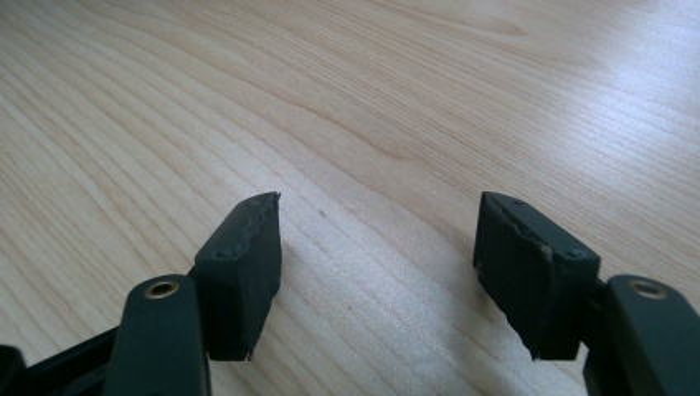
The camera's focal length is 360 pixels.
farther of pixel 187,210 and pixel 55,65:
pixel 55,65
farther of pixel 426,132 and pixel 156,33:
pixel 156,33
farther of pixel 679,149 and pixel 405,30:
pixel 405,30
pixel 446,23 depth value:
16.9 cm
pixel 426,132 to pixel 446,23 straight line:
6.9 cm
